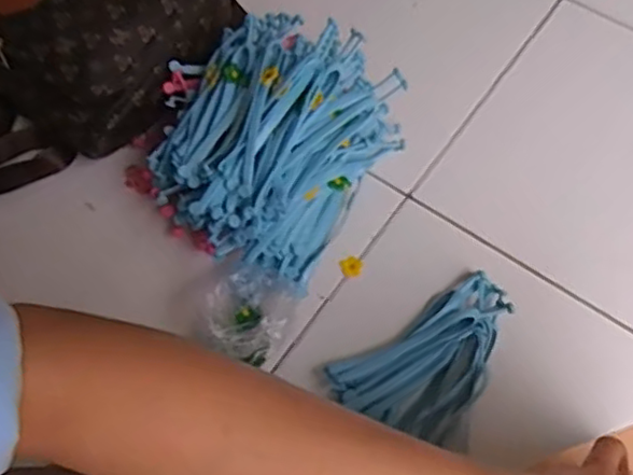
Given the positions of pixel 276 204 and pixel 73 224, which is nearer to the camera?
pixel 276 204

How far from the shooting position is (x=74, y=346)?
0.256 m

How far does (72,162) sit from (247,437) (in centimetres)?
61.4

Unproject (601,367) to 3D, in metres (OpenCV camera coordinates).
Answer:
(0.295, 0.135, 0.702)

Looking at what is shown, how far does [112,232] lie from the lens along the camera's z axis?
767 millimetres

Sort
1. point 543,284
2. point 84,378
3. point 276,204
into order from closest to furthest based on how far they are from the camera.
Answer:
point 84,378, point 276,204, point 543,284

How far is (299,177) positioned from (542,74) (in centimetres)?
39.1

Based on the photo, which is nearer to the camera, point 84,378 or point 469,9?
point 84,378

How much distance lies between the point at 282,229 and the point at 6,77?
0.367m

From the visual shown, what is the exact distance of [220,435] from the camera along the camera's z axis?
0.819ft

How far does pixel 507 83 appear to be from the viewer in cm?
85.9

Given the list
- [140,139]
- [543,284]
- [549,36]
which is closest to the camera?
[543,284]

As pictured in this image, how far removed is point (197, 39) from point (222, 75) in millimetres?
105

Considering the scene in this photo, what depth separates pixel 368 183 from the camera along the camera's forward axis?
77.4 cm

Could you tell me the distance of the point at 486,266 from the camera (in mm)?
738

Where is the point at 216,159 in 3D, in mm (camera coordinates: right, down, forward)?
(-98, -76, 665)

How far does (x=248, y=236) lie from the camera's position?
664 mm

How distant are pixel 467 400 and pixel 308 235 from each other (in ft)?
0.764

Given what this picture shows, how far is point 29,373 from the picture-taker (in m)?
0.246

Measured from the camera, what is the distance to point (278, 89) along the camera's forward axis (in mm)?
664

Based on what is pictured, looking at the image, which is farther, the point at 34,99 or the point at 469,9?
the point at 469,9

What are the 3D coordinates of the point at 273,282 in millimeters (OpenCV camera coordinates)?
(-44, 47, 707)

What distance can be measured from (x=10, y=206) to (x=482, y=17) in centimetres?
64.1
